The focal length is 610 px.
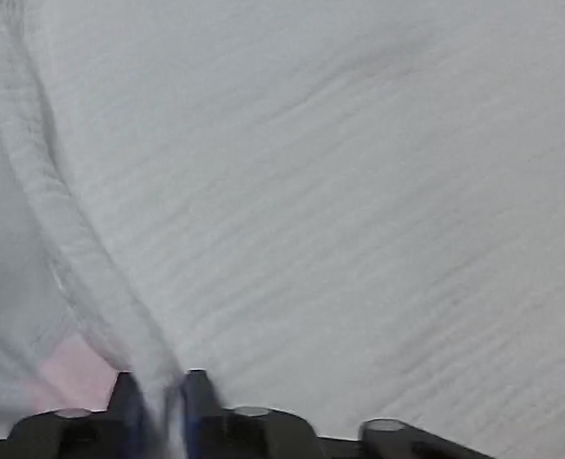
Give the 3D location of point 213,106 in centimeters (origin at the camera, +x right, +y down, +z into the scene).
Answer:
(-2.1, -3.9, 19.2)

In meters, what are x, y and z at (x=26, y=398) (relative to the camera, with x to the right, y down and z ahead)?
(-0.074, 0.051, 0.164)

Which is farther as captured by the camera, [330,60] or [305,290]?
[330,60]

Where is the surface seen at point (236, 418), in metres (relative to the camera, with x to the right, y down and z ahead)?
(-0.007, 0.033, 0.104)

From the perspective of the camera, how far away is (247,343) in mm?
164

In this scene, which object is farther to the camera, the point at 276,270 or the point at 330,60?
the point at 330,60

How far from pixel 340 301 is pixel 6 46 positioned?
5.94 inches

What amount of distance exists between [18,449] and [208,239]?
0.10 m

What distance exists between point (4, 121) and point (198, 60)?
70 mm

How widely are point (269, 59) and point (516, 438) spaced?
14.5cm

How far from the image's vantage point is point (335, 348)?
16.6 cm

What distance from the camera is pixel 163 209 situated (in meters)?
0.18

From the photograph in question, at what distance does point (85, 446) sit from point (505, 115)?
0.592 ft

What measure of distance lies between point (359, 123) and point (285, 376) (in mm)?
87

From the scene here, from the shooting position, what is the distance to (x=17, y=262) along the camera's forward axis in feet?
0.59

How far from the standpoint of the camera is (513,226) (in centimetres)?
19.7

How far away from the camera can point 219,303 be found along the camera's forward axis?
168 millimetres

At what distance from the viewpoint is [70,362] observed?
0.553ft

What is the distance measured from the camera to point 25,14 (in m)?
0.21

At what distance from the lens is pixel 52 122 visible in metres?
0.19
